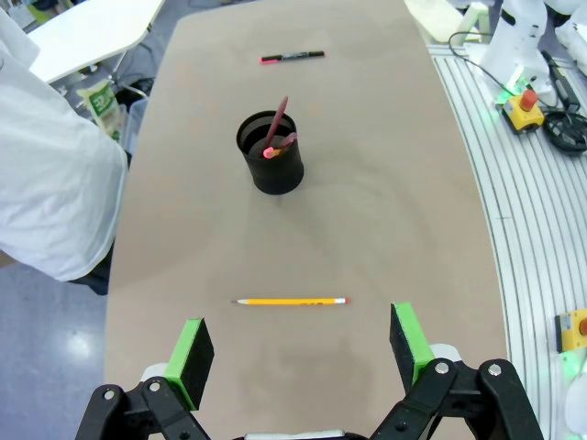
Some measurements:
Give me the range from the camera to pixel x=286, y=260. In cm, please.
Answer: About 47.0 centimetres
Say which is nearer to the lens: pixel x=214, y=264 or pixel x=92, y=234.
Answer: Pixel x=214, y=264
I'd like the distance from the camera to pixel x=170, y=16. In cm, please.
Answer: About 232.9 centimetres
Quick one: pixel x=203, y=61 or pixel x=481, y=214, which is farther out from the camera?
Answer: Pixel x=203, y=61
Give me the direct distance from pixel x=286, y=260 to pixel x=92, y=234. In cm, please.
Answer: About 42.6 centimetres
Give me the range from the camera to pixel x=381, y=214. In cm, please.
Answer: About 47.8 centimetres
